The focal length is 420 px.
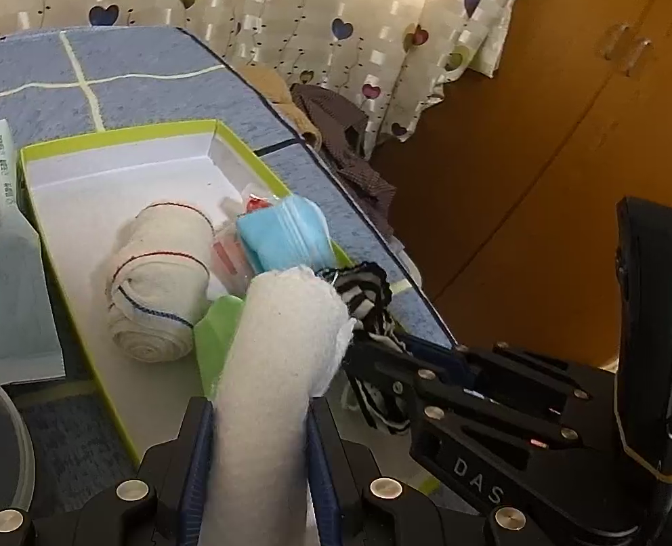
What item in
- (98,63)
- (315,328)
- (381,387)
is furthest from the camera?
(98,63)

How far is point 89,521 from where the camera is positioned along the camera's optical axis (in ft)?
0.19

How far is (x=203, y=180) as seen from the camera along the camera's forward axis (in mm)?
291

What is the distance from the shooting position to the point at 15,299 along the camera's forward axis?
12.4cm

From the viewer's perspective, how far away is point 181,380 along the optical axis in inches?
7.30

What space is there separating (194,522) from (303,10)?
2.772ft

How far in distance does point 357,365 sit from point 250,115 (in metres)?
0.27

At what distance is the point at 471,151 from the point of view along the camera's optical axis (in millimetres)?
925

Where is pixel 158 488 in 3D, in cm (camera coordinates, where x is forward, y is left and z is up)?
(7.2, 3.5, -4.5)

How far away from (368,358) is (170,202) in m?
0.13

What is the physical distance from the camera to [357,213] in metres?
0.33

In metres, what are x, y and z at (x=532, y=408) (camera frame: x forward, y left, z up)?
(0.163, -0.089, -0.056)

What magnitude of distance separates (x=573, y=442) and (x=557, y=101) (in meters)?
0.85

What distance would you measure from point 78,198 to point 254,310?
179 millimetres

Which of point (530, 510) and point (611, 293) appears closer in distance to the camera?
point (530, 510)

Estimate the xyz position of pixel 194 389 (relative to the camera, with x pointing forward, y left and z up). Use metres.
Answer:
(0.186, 0.067, -0.056)

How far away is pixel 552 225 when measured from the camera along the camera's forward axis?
0.83 m

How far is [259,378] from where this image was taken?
0.365 ft

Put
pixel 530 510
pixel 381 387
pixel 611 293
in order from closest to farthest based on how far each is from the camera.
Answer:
1. pixel 530 510
2. pixel 381 387
3. pixel 611 293

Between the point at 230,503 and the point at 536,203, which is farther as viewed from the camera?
the point at 536,203

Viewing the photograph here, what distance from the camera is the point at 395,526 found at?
0.07 metres

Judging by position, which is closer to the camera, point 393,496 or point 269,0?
point 393,496

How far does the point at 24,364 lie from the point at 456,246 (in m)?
1.00
